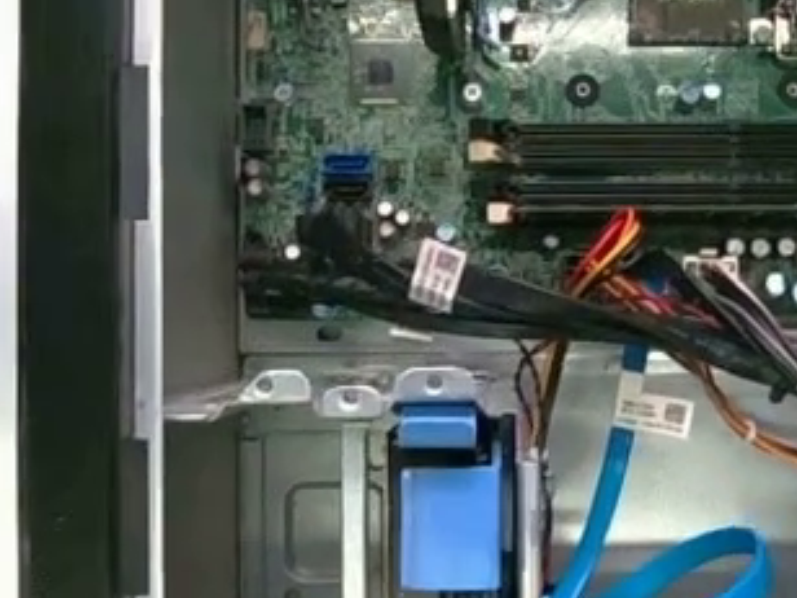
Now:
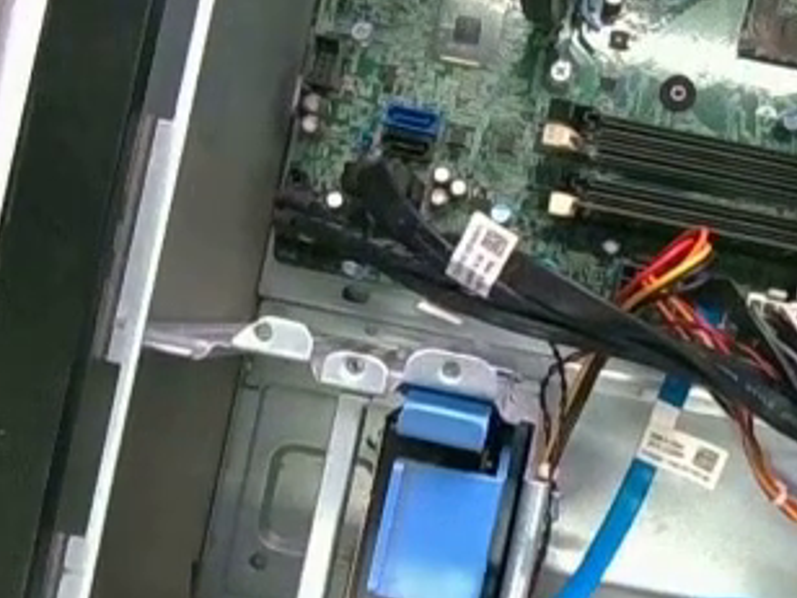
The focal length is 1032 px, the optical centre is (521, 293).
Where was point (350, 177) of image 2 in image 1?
[303, 228]
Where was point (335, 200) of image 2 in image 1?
[292, 252]
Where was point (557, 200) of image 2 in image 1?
[494, 210]
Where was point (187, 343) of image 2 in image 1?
[199, 408]
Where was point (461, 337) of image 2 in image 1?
[434, 352]
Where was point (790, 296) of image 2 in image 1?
[720, 252]
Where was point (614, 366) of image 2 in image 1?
[577, 348]
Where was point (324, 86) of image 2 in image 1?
[260, 150]
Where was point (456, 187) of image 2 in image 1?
[401, 217]
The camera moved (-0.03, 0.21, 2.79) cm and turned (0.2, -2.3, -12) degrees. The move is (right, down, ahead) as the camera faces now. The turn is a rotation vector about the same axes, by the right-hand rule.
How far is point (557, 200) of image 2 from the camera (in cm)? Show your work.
In image 1: (494, 210)
Lens distortion: small
Corrected for the turn = (494, 210) rotated by (-0.2, 2.3, 12) degrees = (553, 214)
Parallax in y = 214 - 200 = 14 px
Pixels from centre = 214 - 293 = -79 px
Depth = (focal length * move down - pixels from centre * move ahead) / parallax = (1032 * 0.21 - (-79) * 2.79) / 14 = (216.72 - (-220.41)) / 14 = 437.13 / 14 = 31.2 cm
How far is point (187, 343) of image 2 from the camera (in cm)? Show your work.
In image 1: (199, 408)
Lens distortion: small
Corrected for the turn = (199, 408) rotated by (-0.2, 2.3, 12) degrees = (227, 346)
Parallax in x = 227 - 187 = 40 px
Pixels from centre = 227 - 521 = -294 px
Depth = (focal length * move right - pixels from centre * move ahead) / parallax = (1032 * (-0.03) - (-294) * 2.79) / 40 = (-30.96 - (-820.26)) / 40 = 789.3 / 40 = 19.7 cm
